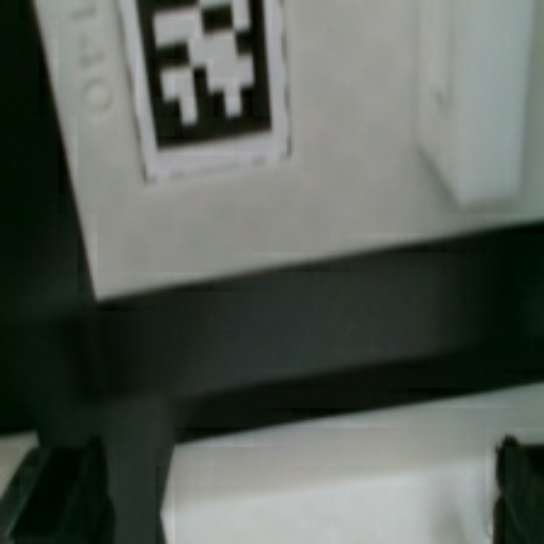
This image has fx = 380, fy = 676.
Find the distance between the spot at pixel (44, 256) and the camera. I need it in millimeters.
85
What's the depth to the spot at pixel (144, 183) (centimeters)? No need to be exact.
7
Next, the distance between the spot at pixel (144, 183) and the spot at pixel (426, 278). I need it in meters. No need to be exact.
0.06
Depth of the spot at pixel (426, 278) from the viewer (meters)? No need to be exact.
0.09
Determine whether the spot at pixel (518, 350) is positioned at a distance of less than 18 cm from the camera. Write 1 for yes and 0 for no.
1
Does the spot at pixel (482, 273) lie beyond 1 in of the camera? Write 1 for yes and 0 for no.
1
